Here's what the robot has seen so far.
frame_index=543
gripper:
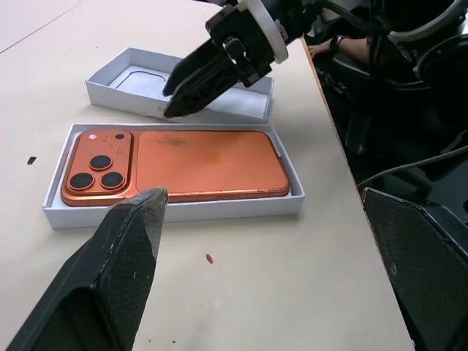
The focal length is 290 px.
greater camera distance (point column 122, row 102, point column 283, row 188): point column 122, row 102
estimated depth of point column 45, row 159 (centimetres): 23.2
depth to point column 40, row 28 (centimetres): 40.5
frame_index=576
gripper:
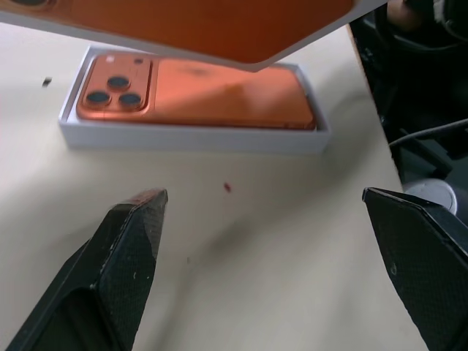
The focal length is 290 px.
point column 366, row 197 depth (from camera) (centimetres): 10.2
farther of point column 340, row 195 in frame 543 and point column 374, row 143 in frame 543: point column 374, row 143 in frame 543
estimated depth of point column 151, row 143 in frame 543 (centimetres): 22.9
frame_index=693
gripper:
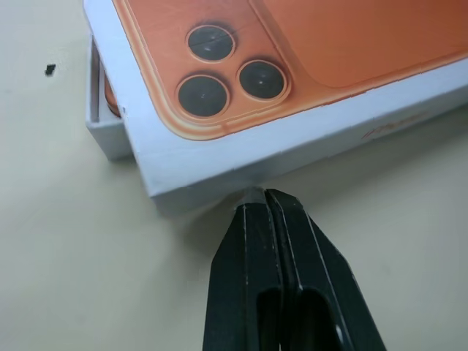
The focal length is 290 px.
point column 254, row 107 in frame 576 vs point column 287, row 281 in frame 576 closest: point column 287, row 281 in frame 576
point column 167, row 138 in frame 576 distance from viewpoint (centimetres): 18.3
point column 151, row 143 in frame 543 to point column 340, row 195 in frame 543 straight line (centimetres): 16.5
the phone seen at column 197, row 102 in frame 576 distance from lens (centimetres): 18.9
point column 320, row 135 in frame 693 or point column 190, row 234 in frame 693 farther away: point column 190, row 234 in frame 693
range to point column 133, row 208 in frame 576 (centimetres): 7.5
